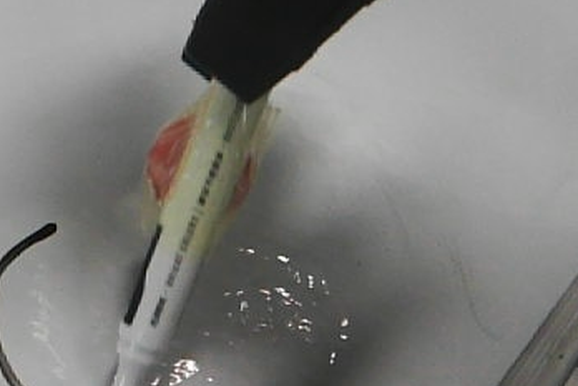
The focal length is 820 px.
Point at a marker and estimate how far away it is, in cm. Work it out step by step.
Pixel: (226, 120)
Opposite edges: (148, 247), (198, 266)
Size in pixels = √((198 − 148)² + (266 − 247)²) = 53 px
Actual size ≈ 1.5 cm
Depth = focal length × actual size ÷ size in pixels = 820 × 1.5 ÷ 53 = 23.2 cm
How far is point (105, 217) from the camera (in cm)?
26.0
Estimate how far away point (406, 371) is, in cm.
29.9
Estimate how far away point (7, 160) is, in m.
0.250
